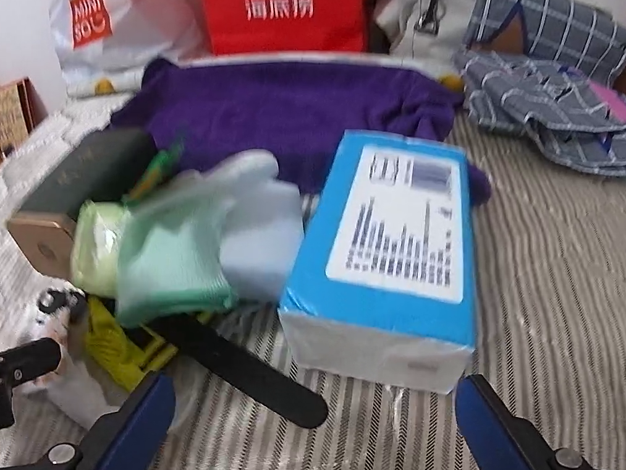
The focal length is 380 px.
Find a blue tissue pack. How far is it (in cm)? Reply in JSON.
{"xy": [377, 300], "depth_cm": 16.5}
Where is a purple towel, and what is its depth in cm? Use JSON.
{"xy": [292, 110], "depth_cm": 38.9}
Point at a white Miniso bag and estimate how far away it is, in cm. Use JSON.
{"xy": [117, 12], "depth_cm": 38.8}
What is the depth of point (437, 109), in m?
0.314
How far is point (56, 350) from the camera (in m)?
0.171
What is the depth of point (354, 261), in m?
0.178
